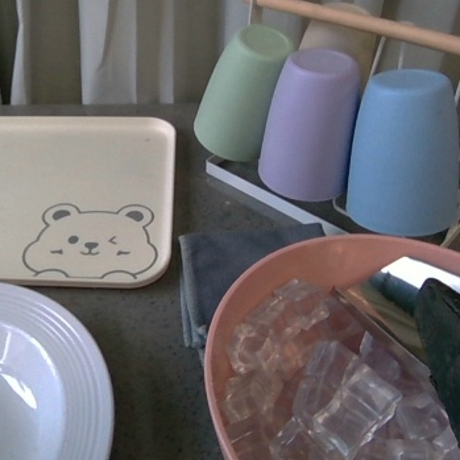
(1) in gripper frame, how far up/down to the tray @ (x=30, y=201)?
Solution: Down 8.3 in.
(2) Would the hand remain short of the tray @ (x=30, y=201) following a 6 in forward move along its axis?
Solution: Yes.
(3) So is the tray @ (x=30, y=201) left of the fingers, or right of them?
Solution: left
